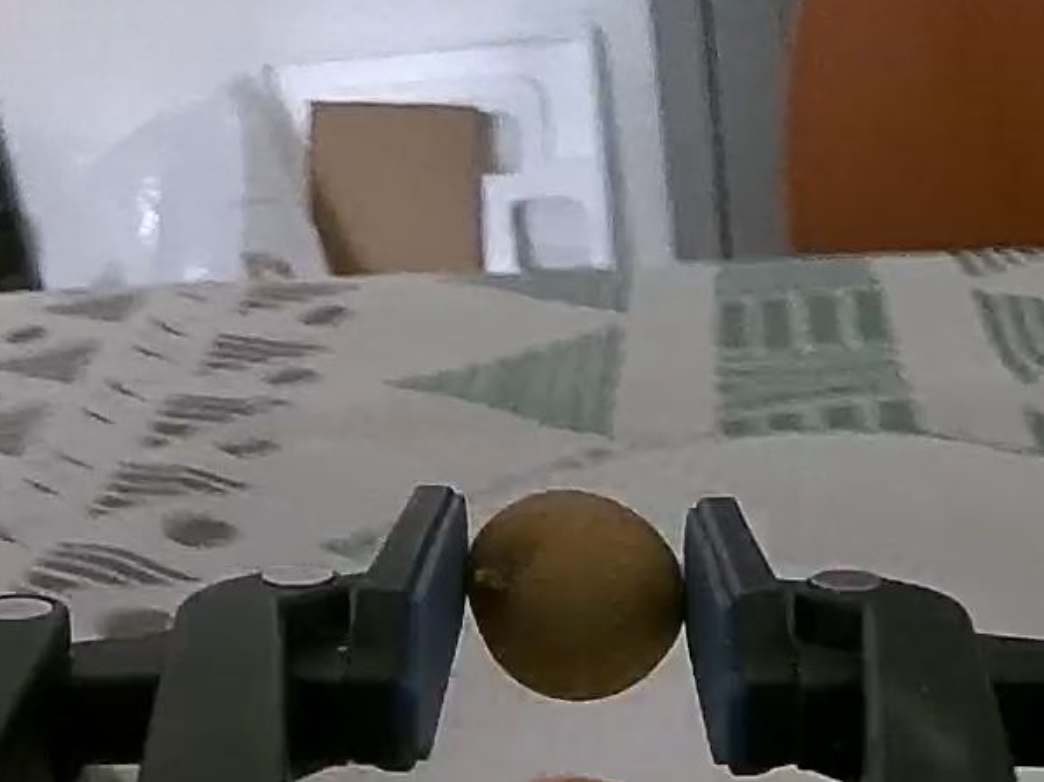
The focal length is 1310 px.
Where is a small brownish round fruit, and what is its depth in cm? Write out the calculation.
Position in the image: (570, 580)
Edge pixels: (575, 493), (575, 700)
Apparent size = 700 - 493 = 207 px
Actual size ≈ 2.1 cm
Depth = focal length × actual size / apparent size = 1310 × 2.1 / 207 = 13.3 cm
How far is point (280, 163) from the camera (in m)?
1.698
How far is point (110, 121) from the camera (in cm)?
182.2
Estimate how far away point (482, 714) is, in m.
0.246
